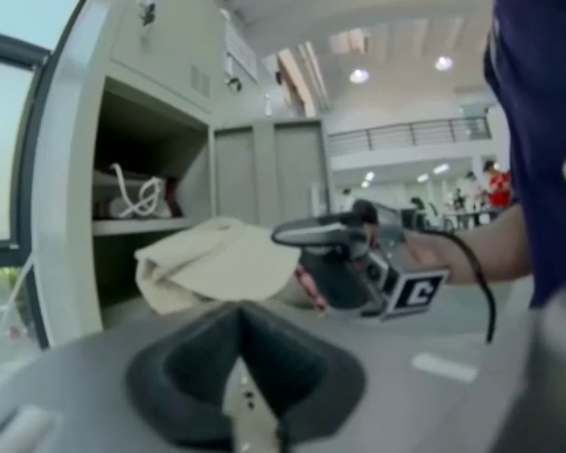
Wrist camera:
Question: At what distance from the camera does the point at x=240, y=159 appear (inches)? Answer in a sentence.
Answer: From where the picture was taken, the point at x=240, y=159 is about 15.7 inches away.

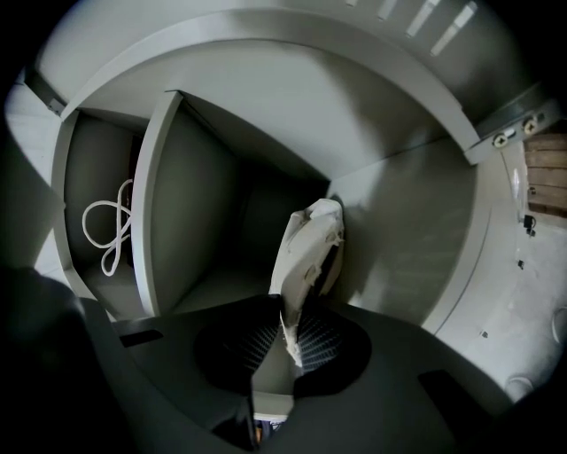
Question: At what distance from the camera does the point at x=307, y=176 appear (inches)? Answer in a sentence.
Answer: From where the picture was taken, the point at x=307, y=176 is about 10.8 inches away.

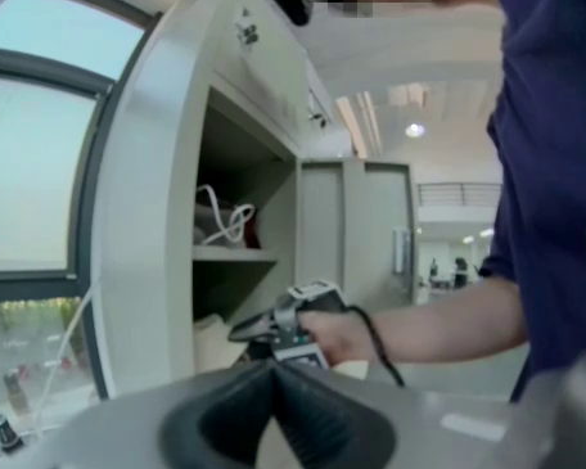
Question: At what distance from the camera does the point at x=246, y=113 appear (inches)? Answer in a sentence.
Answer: From where the picture was taken, the point at x=246, y=113 is about 11.0 inches away.

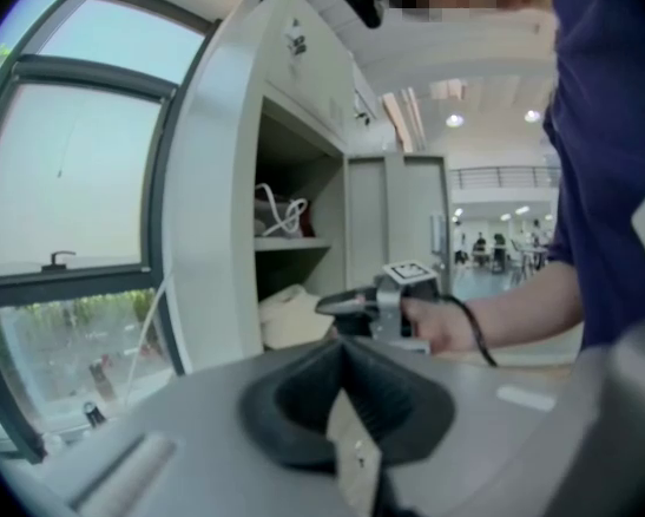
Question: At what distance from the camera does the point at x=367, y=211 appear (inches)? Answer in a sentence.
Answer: From where the picture was taken, the point at x=367, y=211 is about 15.8 inches away.

